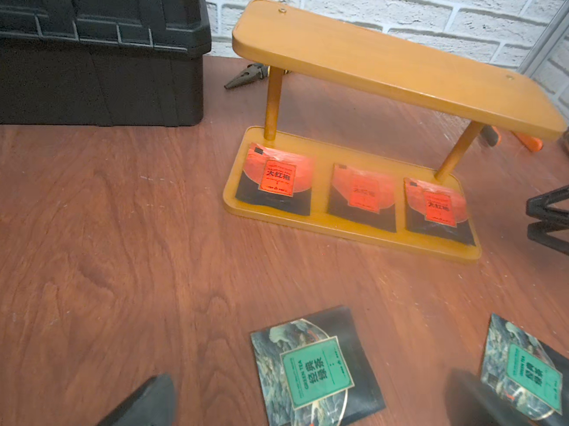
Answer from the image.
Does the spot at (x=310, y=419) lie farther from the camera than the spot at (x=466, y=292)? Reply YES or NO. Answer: NO
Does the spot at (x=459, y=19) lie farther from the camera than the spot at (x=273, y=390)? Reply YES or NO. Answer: YES
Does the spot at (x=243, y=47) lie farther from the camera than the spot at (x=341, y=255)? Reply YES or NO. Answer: NO
